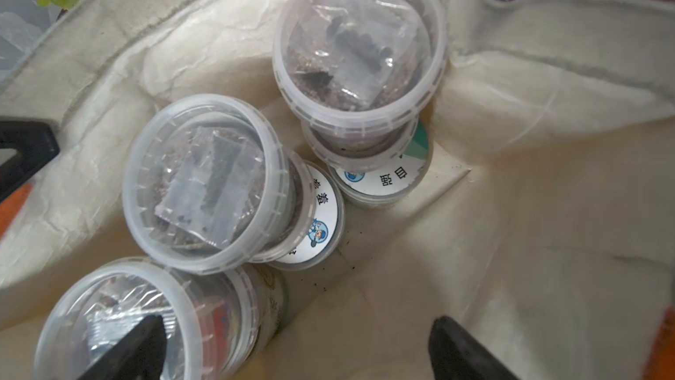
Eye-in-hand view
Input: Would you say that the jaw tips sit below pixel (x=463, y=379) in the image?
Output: no
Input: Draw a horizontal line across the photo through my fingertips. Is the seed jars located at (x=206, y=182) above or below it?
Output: above
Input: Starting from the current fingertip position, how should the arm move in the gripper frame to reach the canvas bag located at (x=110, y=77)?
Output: left: 9.3 cm, then up: 5.6 cm, then forward: 8.5 cm
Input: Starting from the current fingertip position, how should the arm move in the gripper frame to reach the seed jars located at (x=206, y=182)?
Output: left: 3.8 cm, then up: 2.5 cm, then forward: 4.4 cm
